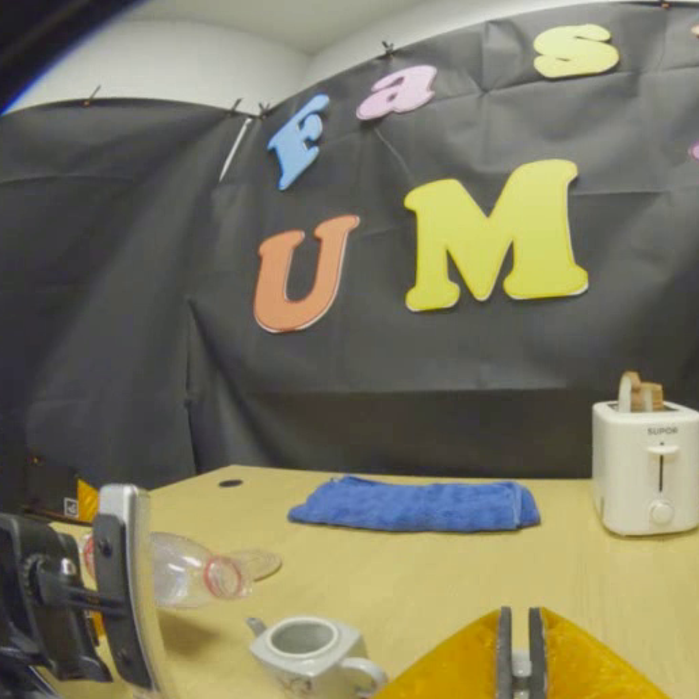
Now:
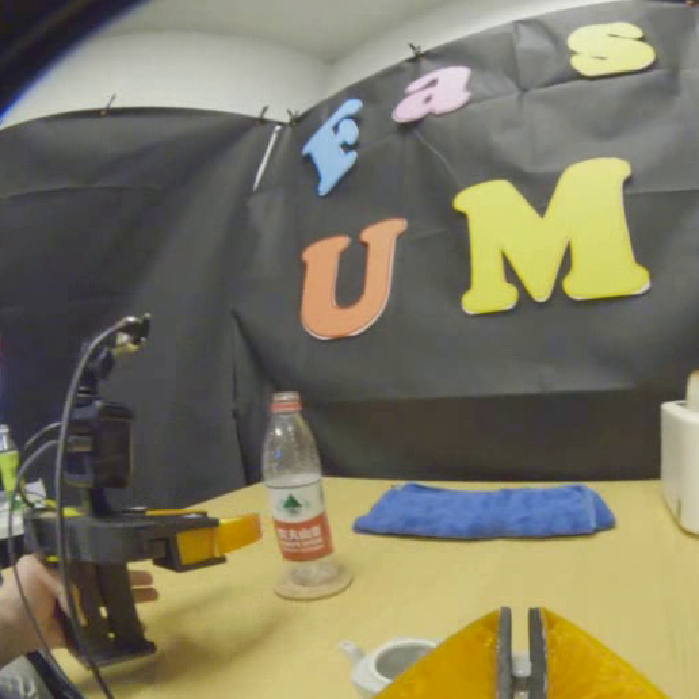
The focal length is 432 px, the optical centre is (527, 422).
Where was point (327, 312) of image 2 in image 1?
[278, 305]
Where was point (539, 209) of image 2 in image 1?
[486, 208]
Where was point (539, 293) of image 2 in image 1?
[480, 291]
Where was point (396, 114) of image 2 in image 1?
[359, 111]
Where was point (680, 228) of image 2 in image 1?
[623, 230]
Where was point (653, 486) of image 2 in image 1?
[583, 485]
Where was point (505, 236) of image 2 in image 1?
[451, 235]
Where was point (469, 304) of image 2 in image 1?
[412, 301]
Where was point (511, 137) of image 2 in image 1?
[466, 137]
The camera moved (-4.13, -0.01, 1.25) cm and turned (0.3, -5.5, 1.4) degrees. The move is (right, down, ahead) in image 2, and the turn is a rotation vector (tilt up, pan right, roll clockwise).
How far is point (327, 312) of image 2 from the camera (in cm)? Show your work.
Same point in image 1: (278, 305)
Lens distortion: too large to triangulate
Depth by eye ≈ 92.4 cm
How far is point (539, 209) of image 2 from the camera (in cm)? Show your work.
Same point in image 1: (486, 208)
Lens distortion: too large to triangulate
Depth by eye ≈ 72.9 cm
